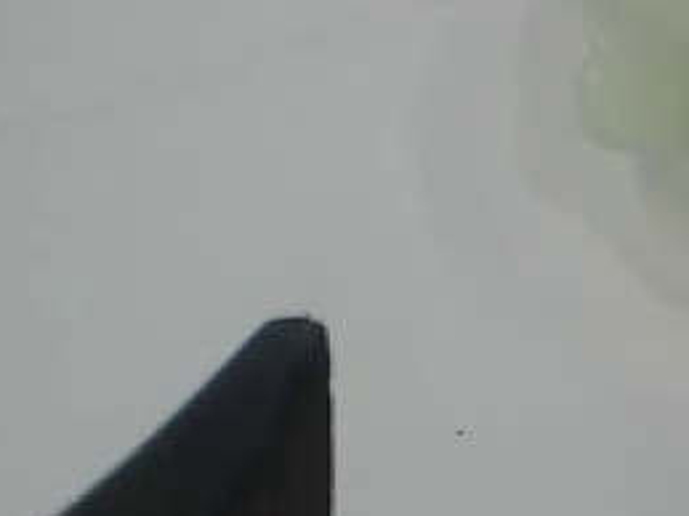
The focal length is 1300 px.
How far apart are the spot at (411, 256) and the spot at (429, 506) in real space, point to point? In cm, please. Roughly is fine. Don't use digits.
nine centimetres
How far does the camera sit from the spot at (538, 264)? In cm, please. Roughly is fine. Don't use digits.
forty-two centimetres
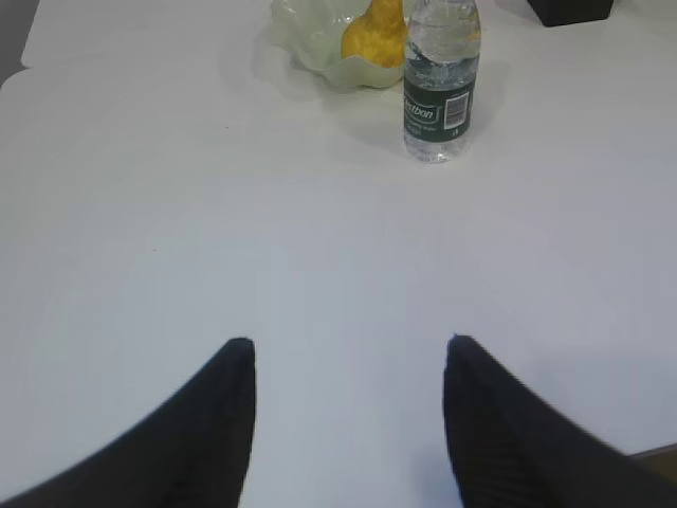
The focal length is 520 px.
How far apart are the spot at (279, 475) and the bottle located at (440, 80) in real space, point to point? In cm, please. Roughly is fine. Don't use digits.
thirty centimetres
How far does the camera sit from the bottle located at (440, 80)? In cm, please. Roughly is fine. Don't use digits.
forty centimetres
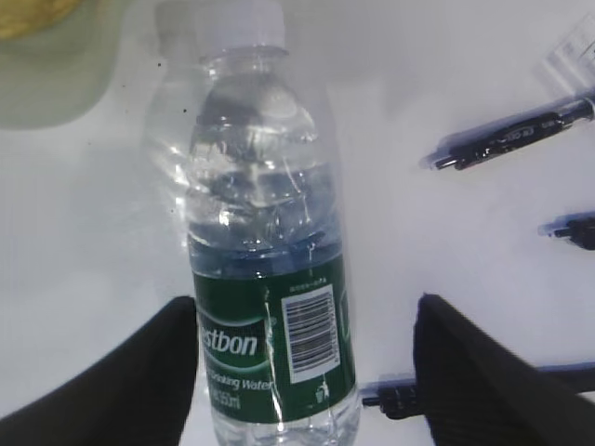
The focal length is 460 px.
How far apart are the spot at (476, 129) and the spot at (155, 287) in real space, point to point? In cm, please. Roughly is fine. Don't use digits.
sixteen centimetres
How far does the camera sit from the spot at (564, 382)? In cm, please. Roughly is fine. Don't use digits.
twenty-three centimetres
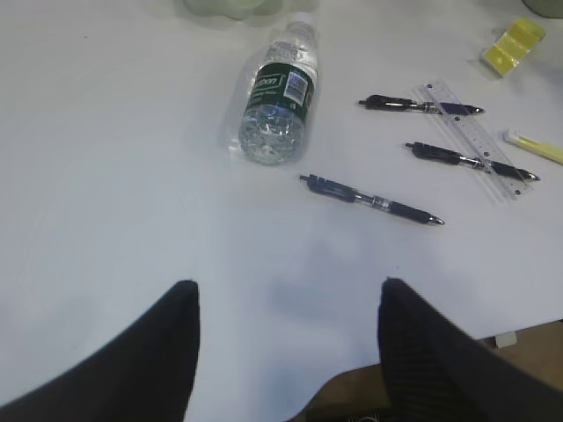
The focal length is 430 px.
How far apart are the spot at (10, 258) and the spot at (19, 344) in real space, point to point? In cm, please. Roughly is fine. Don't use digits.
seven centimetres
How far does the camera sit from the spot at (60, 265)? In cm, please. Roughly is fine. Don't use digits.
thirty-five centimetres
